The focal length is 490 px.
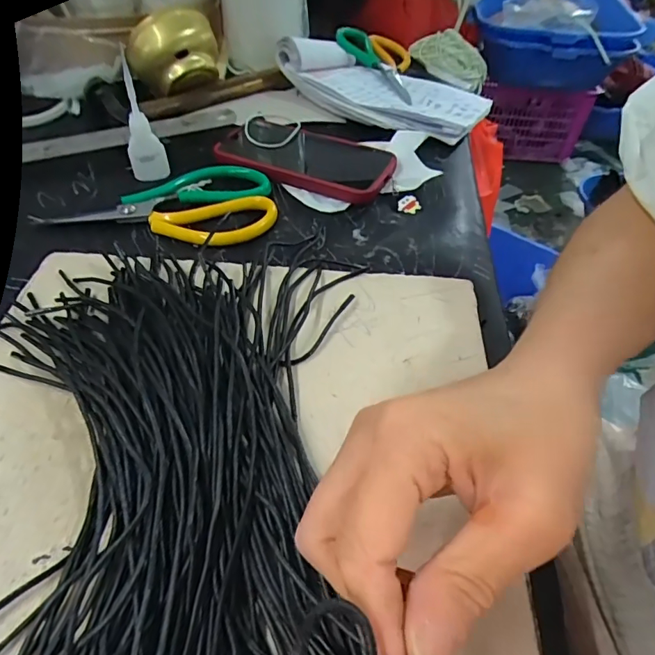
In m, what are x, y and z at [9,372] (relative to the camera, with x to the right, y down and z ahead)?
(-0.181, 0.025, 0.278)

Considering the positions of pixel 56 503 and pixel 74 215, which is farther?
pixel 74 215

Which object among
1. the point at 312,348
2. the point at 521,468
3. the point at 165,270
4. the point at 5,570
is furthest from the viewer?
the point at 165,270

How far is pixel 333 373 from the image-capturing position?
0.928ft

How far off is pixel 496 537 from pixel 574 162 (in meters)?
2.411

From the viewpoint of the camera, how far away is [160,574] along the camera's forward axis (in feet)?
0.657

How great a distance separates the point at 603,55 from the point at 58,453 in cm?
217.4

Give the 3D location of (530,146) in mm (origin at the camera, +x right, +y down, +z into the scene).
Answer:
(894, -796, 2150)

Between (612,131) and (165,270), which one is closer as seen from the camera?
(165,270)

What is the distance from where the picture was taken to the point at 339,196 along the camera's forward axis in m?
0.441

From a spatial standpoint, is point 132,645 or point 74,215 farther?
point 74,215

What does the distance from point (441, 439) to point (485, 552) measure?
3.4 centimetres

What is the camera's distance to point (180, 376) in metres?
0.258

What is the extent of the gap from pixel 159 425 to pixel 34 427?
7.4 cm

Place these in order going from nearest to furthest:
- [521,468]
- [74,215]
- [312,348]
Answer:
[521,468], [312,348], [74,215]

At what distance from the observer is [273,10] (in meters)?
0.624

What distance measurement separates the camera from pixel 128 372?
0.259 metres

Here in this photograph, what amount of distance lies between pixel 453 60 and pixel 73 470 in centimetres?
66.6

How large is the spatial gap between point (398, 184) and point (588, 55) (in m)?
1.768

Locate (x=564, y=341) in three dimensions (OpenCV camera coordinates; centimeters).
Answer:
(9.5, 0.5, 19.7)

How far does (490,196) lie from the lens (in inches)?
29.45

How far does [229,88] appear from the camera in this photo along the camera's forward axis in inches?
21.84

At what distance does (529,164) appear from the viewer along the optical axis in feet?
7.094
